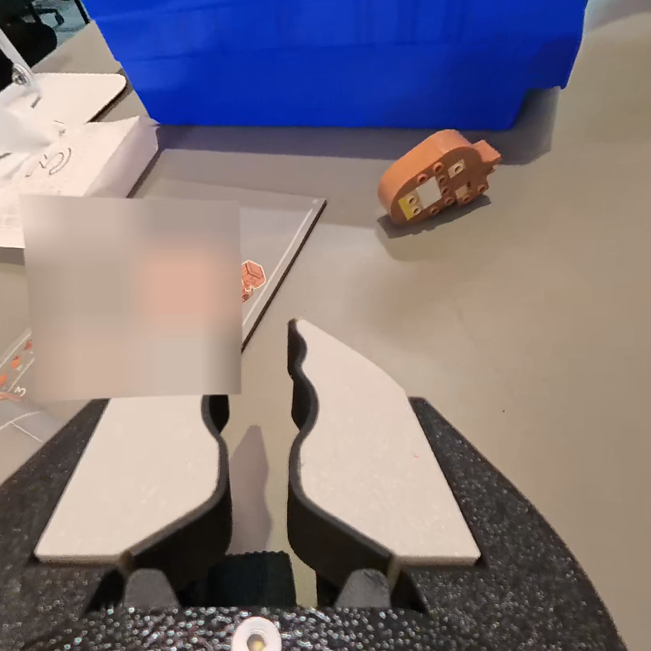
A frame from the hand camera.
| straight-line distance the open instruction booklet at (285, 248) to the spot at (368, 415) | 16.3 cm |
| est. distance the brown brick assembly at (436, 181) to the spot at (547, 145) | 8.7 cm |
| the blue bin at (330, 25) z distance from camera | 24.8 cm |
